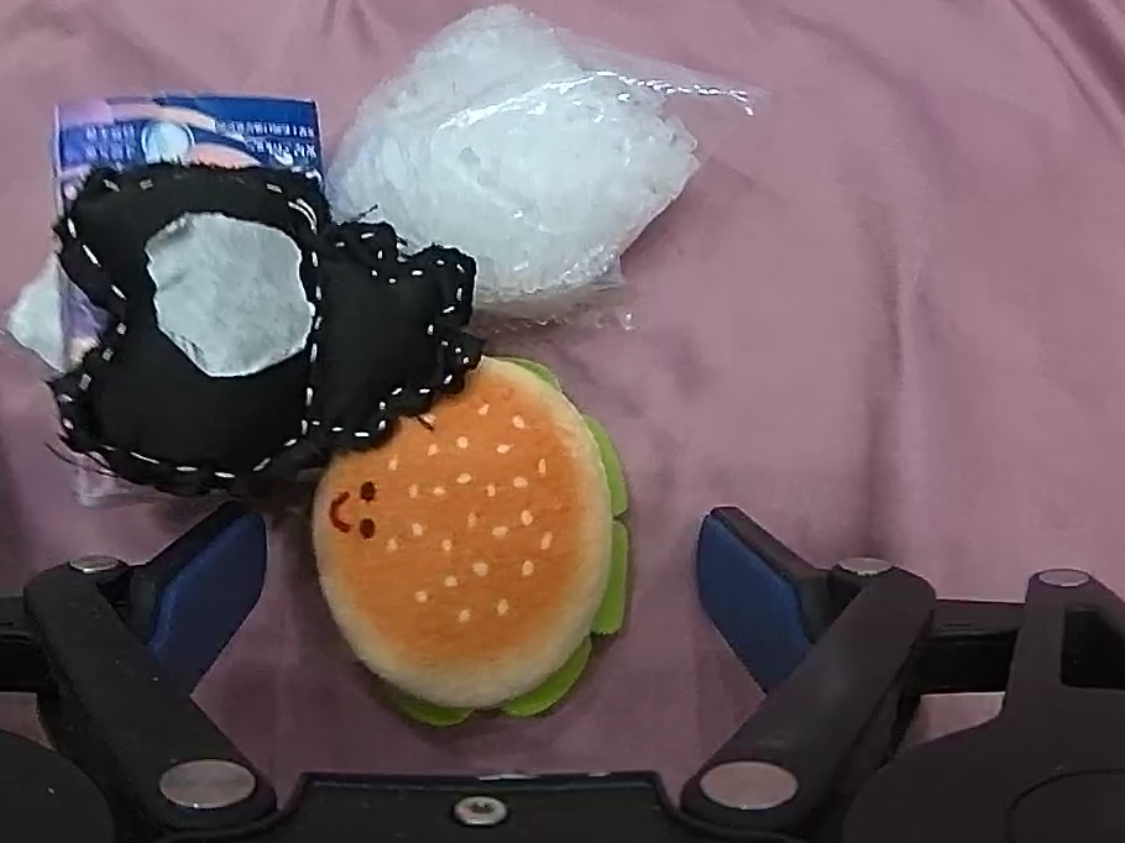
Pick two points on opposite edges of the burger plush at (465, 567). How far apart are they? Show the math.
Real size ≈ 5.2 cm
Edges: (349, 645), (618, 465)
Size in the image = √((618 - 349)² + (645 - 465)²) = 324 px
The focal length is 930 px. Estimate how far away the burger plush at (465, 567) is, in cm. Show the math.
Distance = focal length × real size / size in the image = 930 × 5.2 / 324 = 14.9 cm
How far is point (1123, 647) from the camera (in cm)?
7.0
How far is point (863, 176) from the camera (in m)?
0.175
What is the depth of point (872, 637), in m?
0.077
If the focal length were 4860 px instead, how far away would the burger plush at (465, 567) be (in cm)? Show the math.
Distance = focal length × real size / size in the image = 4860 × 5.2 / 324 = 78.0 cm
